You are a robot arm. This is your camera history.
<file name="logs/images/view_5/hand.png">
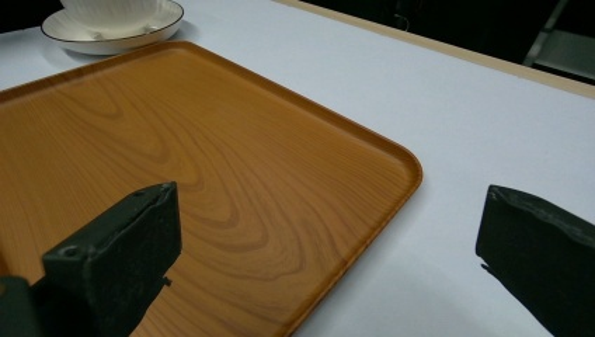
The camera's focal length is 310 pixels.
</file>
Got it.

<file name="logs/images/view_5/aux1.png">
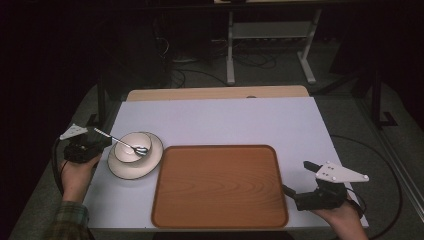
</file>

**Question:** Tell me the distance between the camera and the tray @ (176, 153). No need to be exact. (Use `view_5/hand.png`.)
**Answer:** 266 mm

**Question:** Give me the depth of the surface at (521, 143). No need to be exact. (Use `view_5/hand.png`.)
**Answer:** 280 mm

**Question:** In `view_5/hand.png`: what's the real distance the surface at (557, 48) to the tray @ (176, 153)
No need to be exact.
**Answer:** 1785 mm

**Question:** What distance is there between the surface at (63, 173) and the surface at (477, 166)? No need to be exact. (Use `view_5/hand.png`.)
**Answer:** 347 mm

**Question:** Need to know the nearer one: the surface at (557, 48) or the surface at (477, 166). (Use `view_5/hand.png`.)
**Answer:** The surface at (477, 166)

